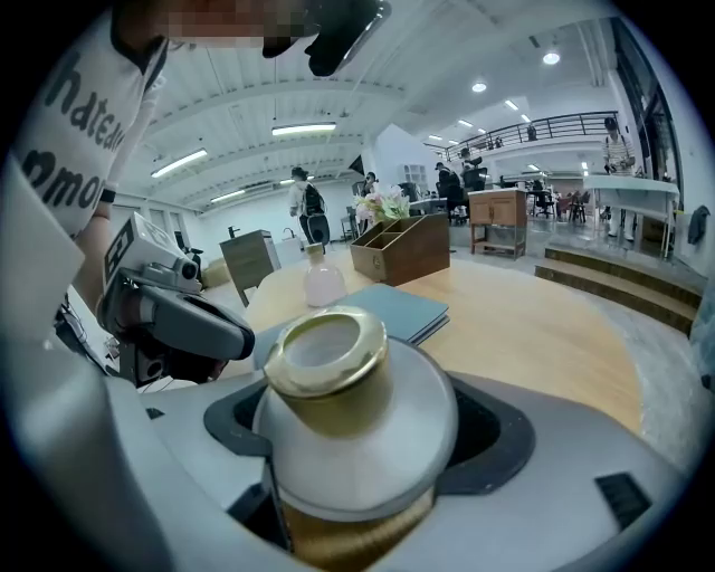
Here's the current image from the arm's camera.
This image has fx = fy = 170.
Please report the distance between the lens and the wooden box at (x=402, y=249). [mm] About 291 millimeters from the camera.
